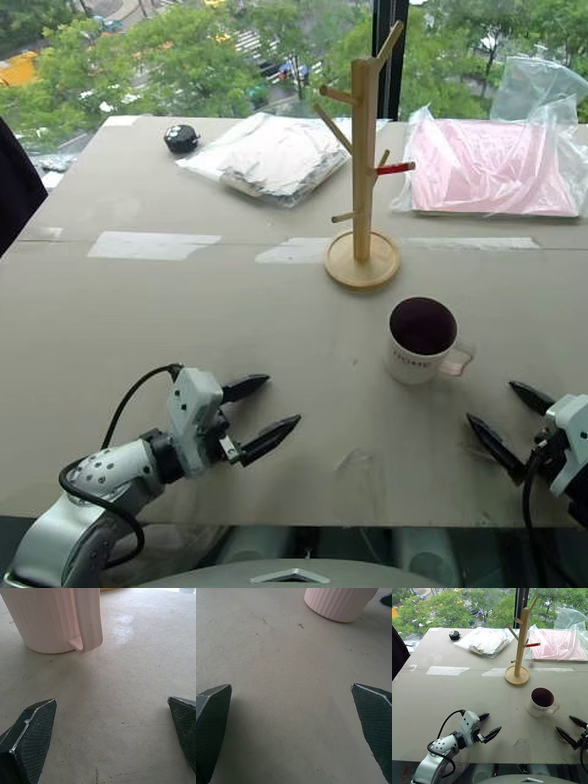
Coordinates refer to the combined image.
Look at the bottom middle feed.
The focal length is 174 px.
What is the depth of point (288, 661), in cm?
14.2
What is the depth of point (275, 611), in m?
0.194
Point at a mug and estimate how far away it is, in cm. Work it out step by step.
Pixel: (340, 593)
Endpoints: (304, 598), (372, 598)
Apparent size = 372 − 304 = 68 px
True size ≈ 7.8 cm
Distance from the camera = focal length × true size / apparent size = 174 × 7.8 / 68 = 20.0 cm
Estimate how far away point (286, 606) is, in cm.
21.0
